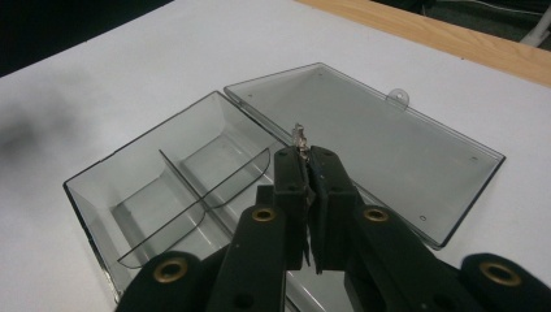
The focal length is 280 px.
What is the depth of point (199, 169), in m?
0.231
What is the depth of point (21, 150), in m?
0.266
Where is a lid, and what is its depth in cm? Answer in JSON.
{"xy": [421, 169], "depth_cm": 21.0}
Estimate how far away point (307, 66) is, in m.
0.301
